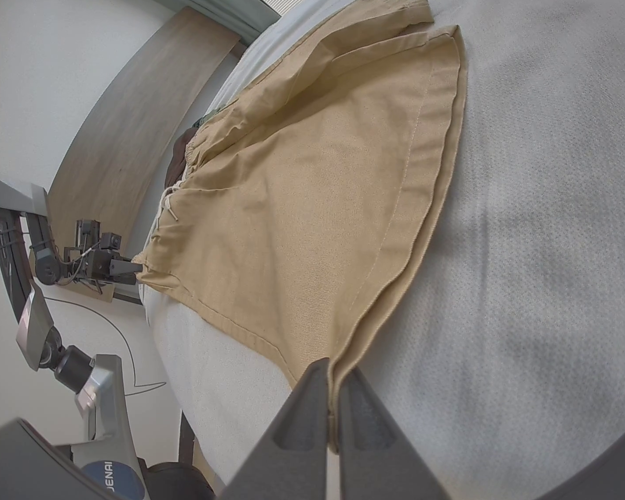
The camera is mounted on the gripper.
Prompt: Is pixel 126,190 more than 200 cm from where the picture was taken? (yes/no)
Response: No

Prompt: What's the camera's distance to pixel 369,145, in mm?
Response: From where the picture was taken, pixel 369,145 is about 130 mm away.

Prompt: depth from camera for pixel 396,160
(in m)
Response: Pixel 396,160 sits 0.113 m from the camera.

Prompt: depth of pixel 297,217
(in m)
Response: From the viewpoint of this photo, pixel 297,217 is 0.153 m away.

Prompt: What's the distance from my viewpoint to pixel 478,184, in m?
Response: The distance from the camera to pixel 478,184 is 0.083 m.

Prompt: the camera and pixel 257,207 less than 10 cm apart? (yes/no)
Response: No

